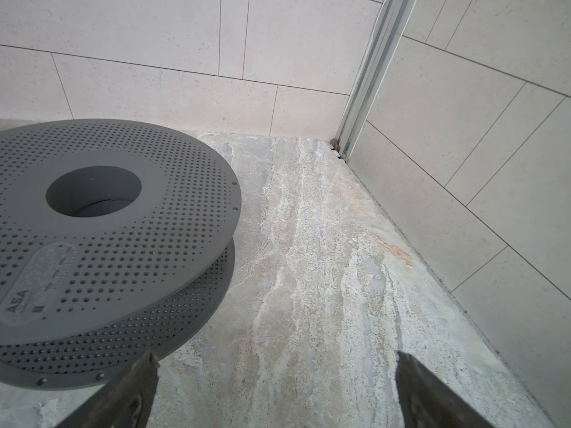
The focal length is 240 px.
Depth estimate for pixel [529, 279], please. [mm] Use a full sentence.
Looking through the camera, pixel [529, 279] is about 258 mm away.

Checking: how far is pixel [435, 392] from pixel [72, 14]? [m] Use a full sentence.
A straight line from pixel [435, 392] to pixel [72, 14] would be 0.468 m long.

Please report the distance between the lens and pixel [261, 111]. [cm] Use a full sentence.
Pixel [261, 111] lies at roughly 43.9 cm from the camera.

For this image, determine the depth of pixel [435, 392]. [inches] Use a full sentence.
The z-distance from the camera to pixel [435, 392] is 2.7 in.

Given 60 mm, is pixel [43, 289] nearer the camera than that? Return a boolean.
False

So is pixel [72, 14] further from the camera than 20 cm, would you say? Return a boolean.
True

